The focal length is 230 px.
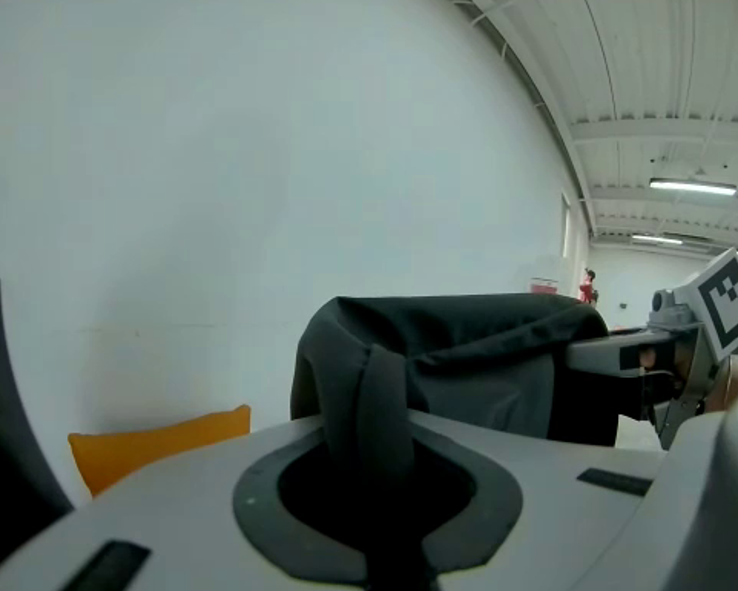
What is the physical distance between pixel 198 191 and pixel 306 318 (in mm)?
361

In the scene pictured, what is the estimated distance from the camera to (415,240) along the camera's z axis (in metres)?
0.715

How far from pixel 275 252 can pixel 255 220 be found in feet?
0.264

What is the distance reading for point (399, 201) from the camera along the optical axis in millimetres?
658

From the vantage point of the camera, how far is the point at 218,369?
1.420 ft

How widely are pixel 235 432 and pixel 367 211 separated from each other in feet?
1.987

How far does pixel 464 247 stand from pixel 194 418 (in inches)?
40.23

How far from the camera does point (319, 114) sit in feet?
1.561

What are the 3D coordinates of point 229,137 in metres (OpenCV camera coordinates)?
(-0.283, -0.325, 0.375)

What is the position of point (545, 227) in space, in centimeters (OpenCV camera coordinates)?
(141.3, -54.2, 156.6)

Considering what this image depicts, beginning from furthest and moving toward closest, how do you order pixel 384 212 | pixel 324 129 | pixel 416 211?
pixel 416 211 > pixel 384 212 > pixel 324 129

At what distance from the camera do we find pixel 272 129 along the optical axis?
1.383 ft

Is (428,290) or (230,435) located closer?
(230,435)

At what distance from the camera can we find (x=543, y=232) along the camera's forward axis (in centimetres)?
155.5

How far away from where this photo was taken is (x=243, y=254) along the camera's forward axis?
437mm

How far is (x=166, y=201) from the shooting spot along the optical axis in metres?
0.332

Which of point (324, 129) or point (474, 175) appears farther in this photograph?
point (474, 175)

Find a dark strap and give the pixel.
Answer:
[376,402]
